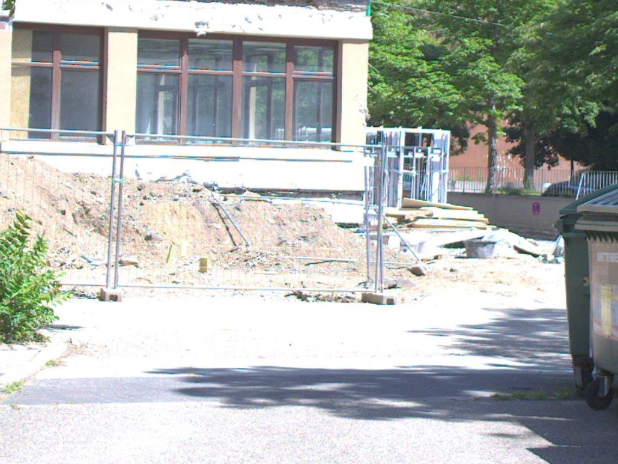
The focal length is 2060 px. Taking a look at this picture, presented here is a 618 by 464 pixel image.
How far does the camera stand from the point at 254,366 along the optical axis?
17.1 metres

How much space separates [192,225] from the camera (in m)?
34.3

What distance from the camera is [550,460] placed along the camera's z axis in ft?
37.8

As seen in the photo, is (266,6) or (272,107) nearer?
(266,6)

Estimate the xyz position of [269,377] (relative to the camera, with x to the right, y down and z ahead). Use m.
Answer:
(-0.31, 1.13, 16.17)

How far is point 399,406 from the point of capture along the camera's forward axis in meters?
13.9

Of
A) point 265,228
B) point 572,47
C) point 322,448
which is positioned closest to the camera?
point 322,448

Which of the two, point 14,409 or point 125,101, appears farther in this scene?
point 125,101

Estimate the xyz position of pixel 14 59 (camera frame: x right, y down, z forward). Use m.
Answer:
(-6.30, -3.66, 43.75)

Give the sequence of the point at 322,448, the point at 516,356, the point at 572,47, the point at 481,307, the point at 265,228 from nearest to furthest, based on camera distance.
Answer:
the point at 322,448 → the point at 516,356 → the point at 481,307 → the point at 265,228 → the point at 572,47

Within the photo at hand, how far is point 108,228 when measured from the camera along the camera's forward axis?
33848 millimetres

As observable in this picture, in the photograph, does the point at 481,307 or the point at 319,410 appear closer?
the point at 319,410

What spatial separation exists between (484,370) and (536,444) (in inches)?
208

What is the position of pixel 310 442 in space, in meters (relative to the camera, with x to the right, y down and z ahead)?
(0.01, 1.20, 11.90)

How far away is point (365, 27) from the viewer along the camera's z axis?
47478 millimetres

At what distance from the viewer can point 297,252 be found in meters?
34.6

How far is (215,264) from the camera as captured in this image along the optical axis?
32678mm

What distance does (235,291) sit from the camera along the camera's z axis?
27.7 metres

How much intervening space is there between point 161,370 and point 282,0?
3099 cm

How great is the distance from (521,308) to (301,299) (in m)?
2.86

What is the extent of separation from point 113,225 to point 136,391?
773 inches

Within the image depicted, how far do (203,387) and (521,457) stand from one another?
12.9 feet

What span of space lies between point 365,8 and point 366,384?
32424mm
